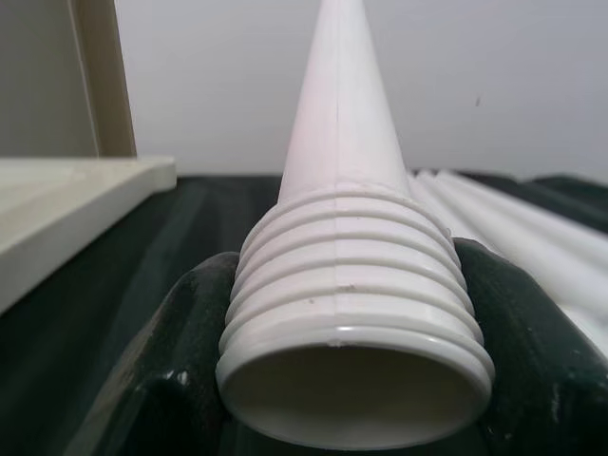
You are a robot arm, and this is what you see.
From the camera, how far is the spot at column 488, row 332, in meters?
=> About 0.064 meters.
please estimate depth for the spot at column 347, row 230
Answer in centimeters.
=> About 6.3 centimeters.
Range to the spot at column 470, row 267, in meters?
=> About 0.074 meters.
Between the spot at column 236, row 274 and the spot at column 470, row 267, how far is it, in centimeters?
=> About 4.6 centimeters.
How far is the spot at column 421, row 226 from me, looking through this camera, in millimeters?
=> About 68 millimeters.
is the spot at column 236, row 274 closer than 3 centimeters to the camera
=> Nope.
